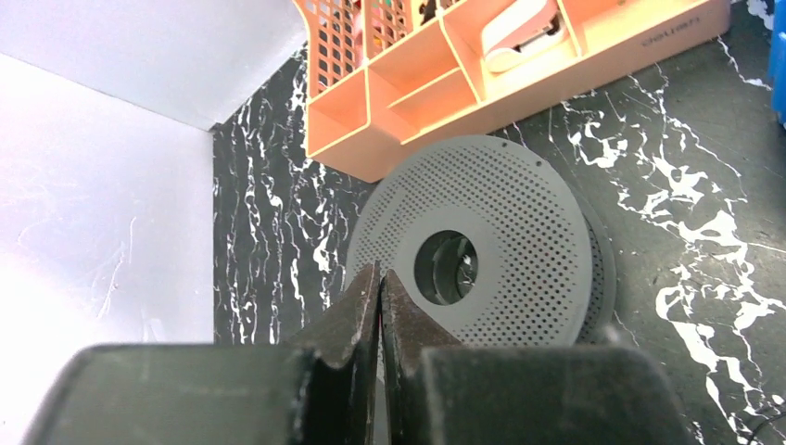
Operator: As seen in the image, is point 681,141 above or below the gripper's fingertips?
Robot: above
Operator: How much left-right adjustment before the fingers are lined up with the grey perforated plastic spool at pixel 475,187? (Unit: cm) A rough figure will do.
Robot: right 7cm
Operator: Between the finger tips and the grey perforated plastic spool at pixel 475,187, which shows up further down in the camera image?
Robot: the finger tips
